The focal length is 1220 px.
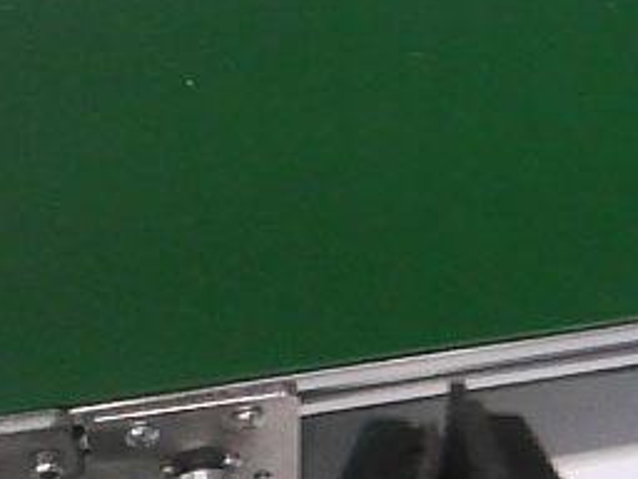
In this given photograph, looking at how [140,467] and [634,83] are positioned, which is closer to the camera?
[140,467]

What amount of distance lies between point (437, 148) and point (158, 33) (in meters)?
0.089

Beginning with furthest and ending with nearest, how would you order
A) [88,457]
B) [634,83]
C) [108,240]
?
[634,83]
[108,240]
[88,457]

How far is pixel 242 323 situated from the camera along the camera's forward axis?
29.9 centimetres

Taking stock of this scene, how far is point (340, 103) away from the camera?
33.9cm

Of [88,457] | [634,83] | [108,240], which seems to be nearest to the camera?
[88,457]

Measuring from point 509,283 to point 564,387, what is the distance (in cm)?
7.4

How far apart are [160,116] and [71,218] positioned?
39 mm

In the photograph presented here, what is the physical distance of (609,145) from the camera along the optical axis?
0.327 metres

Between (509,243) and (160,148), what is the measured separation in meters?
0.096

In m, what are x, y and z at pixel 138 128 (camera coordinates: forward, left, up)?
(0.335, 0.048, 0.030)

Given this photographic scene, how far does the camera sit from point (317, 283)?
0.305 meters

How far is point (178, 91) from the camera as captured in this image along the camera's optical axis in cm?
34.2

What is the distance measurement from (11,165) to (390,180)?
9.9cm

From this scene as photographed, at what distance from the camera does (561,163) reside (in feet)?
1.063

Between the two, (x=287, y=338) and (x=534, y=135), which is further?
(x=534, y=135)

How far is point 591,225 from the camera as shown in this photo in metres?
0.312

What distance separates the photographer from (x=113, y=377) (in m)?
0.292

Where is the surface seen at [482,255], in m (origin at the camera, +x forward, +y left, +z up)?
(0.308, -0.041, -0.004)

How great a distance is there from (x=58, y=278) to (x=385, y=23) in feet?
0.391

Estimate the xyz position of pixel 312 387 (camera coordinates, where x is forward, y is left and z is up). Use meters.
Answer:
(0.293, 0.001, -0.035)

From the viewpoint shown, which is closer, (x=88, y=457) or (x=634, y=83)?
(x=88, y=457)

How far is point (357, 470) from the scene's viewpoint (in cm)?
10.8
